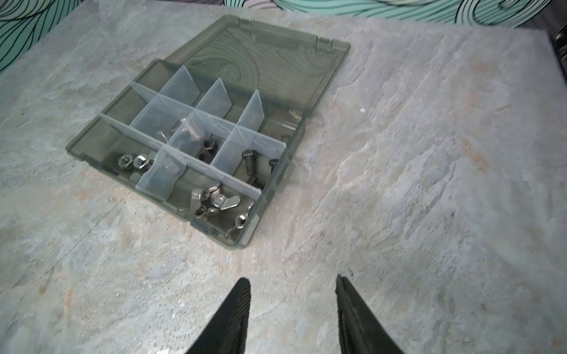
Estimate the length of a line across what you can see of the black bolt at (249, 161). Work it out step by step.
Physical span ~ 3.5 cm
Edges: (249, 149), (249, 175)
Span in the image = 175 - 149 = 26 px
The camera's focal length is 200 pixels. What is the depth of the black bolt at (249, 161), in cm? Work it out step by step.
Depth = focal length * physical span / span in the image = 200 * 3.5 / 26 = 26.9 cm
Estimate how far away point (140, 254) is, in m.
0.262
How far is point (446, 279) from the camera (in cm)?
22.7
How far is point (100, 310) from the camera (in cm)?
23.9
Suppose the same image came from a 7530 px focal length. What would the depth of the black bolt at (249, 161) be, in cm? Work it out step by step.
Depth = focal length * physical span / span in the image = 7530 * 3.5 / 26 = 1013.7 cm
